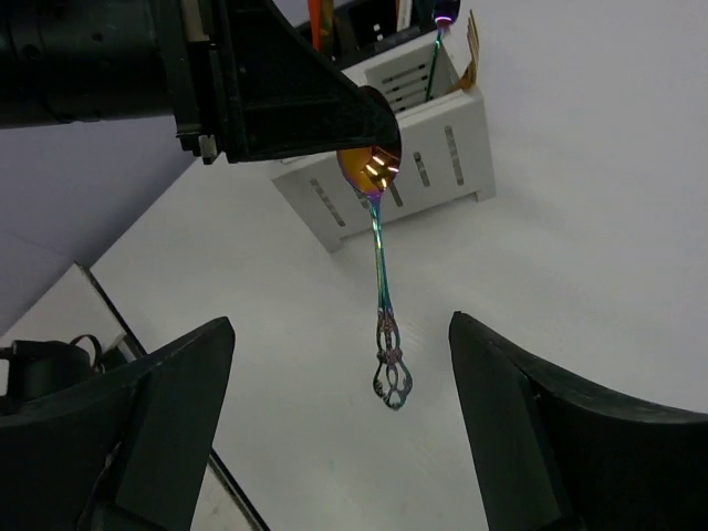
The vector from the surface at 531,187 to the surface at 27,364 has a length of 477 millimeters.
Between the surface at 69,460 and the surface at 297,167, the one that comes first in depth is the surface at 69,460.
Of the surface at 27,364 and the surface at 531,187, the shallower in depth is the surface at 27,364.
The distance of the surface at 454,199 from the surface at 69,460 is about 432 millimeters.
